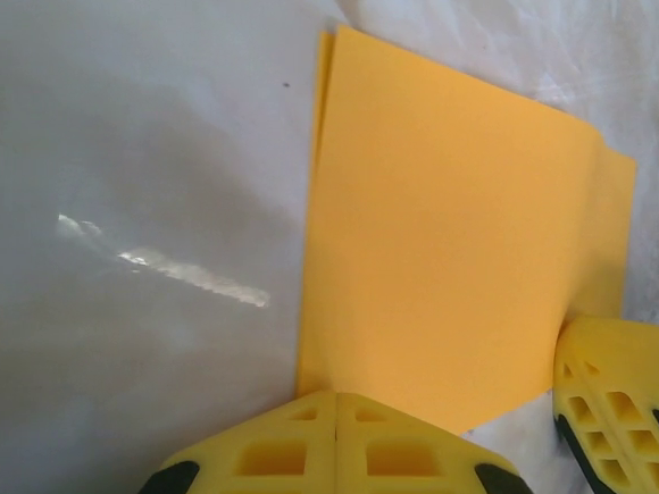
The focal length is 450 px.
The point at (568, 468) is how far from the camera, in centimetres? 19.6 centimetres.
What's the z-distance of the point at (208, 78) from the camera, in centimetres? 7.1 centimetres.
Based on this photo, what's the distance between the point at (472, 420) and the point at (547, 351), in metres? 0.049 metres.
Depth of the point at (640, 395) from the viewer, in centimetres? 13.8 centimetres.
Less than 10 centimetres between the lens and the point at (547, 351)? No.
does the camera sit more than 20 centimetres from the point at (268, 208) No.
